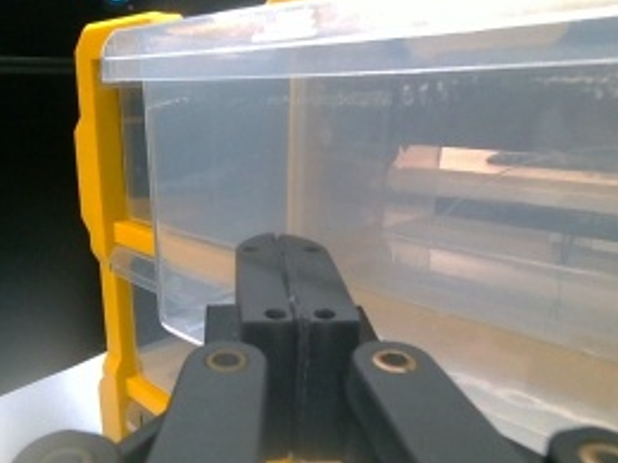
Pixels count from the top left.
**Point <291, 350> vs point <46, 414>, which is nearer the lens? Reply in plain English.**
Comparing point <291, 350> with point <46, 414>, the nearer to the camera is point <291, 350>.

**Which is the far one, point <298, 369> or point <383, 430>? Reply in plain English.**
In this photo, of point <298, 369> and point <383, 430>, the more distant one is point <298, 369>.

**What's the distance to point <60, 328> from the camera position? Reply in plain English.**
The estimated depth of point <60, 328> from the camera is 130.8 cm.

**Depth estimate for point <207, 383>, please. Reply in plain English.**
The estimated depth of point <207, 383> from the camera is 6.5 cm.

**Distance of point <291, 350> relative to point <248, 335>? Reply in plain English.**
Going straight from point <248, 335> to point <291, 350> covers 0.7 cm.

**Work out how far point <248, 335> is from the camera's viewpoint. Reply in plain English.**
The camera depth at point <248, 335> is 8.4 cm.

